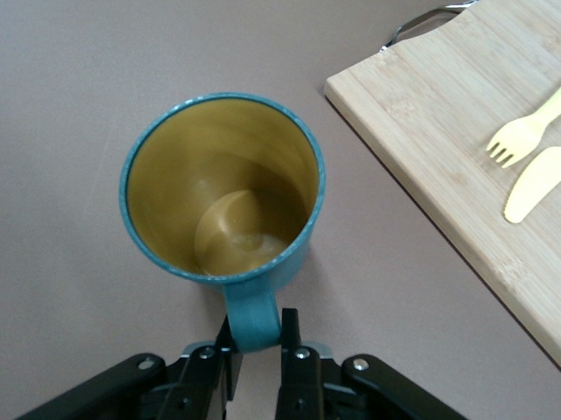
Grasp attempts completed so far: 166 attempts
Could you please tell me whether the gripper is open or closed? Partly open
I'm trying to figure out if the point at [104, 399] or the point at [299, 70] is closer to the camera. Which? the point at [104, 399]
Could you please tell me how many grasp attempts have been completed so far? 166 attempts
Is the loop handle @ [252, 312] at less than 200 millimetres from the camera? Answer yes or no. yes
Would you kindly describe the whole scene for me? A blue mug with a yellowish interior stands on a plain greyish-brown surface, with black gripper fingers by its handle. To the right is a light wooden board with a metal handle, and a pale yellow fork and knife are on it.
